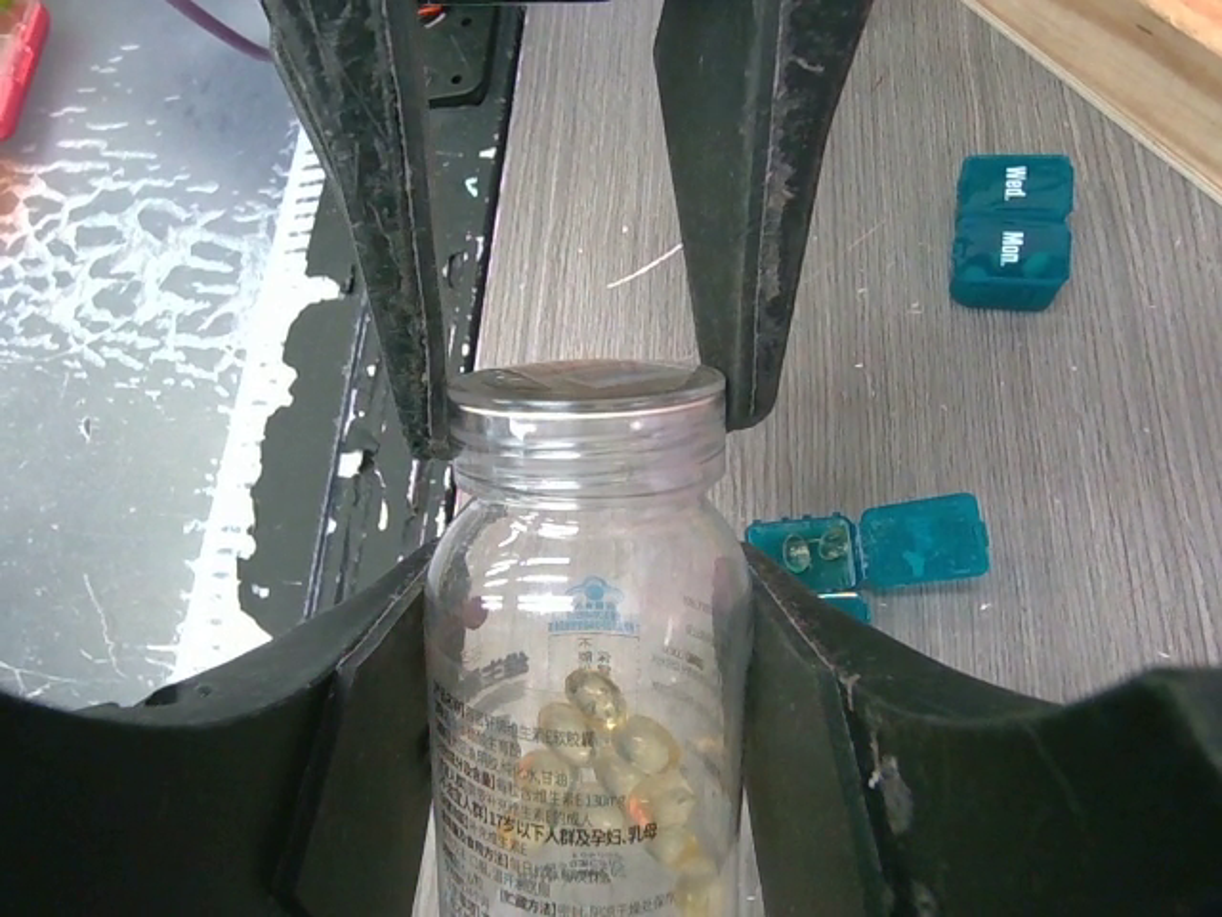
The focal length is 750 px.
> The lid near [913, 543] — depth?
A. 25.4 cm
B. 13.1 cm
A
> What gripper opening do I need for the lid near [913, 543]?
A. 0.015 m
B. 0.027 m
B
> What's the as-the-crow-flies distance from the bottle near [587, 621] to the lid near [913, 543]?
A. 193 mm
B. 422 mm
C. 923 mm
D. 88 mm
A
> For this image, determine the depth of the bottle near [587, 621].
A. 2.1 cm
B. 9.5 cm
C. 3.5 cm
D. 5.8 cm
B
